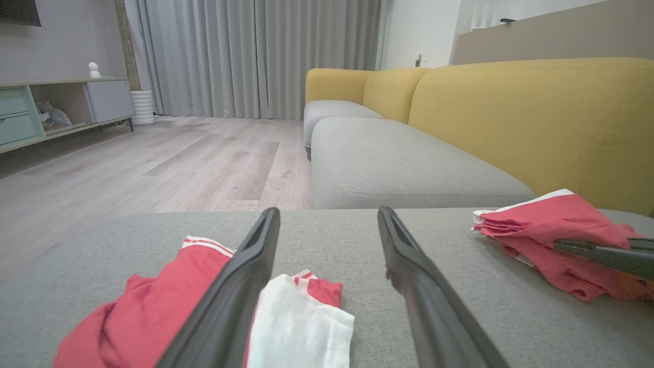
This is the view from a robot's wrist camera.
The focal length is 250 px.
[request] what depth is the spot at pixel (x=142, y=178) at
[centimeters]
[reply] 137.6cm
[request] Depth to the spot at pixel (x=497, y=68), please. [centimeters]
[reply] 89.9cm
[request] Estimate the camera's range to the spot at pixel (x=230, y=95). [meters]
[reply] 3.306m
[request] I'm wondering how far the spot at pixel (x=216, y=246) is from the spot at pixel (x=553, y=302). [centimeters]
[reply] 32.3cm
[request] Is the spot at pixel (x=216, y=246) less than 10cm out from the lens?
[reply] no
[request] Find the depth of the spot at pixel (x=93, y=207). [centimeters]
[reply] 107.6cm
